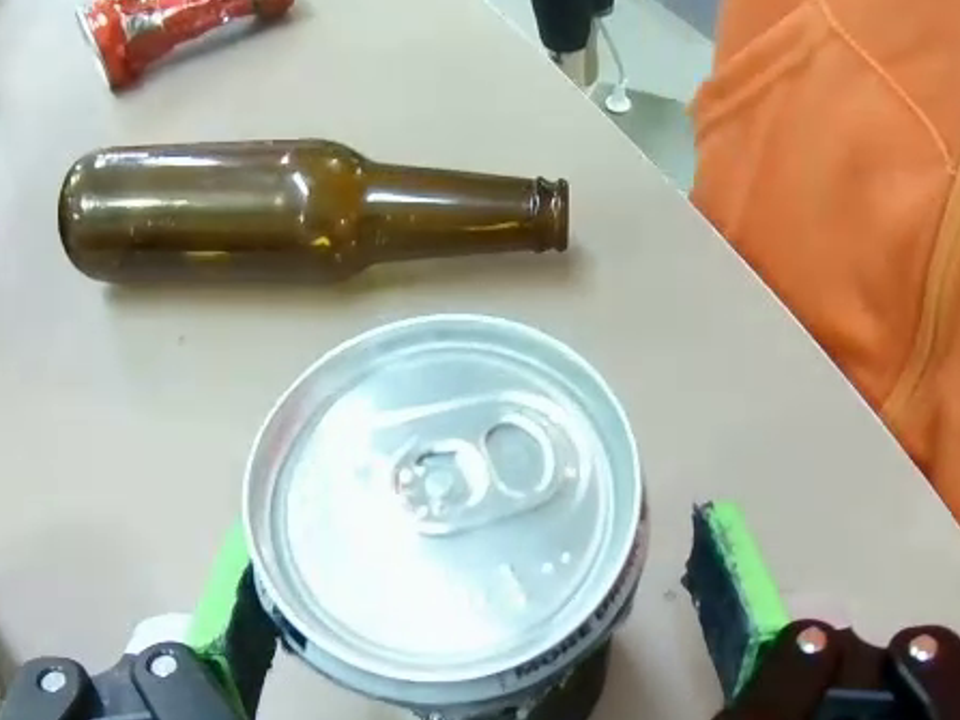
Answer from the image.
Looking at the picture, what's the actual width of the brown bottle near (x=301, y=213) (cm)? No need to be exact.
Something like 5 cm.
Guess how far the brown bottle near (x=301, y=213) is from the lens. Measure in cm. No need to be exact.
Approximately 26 cm.
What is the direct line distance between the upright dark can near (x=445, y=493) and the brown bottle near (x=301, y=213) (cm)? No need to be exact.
It's about 18 cm.
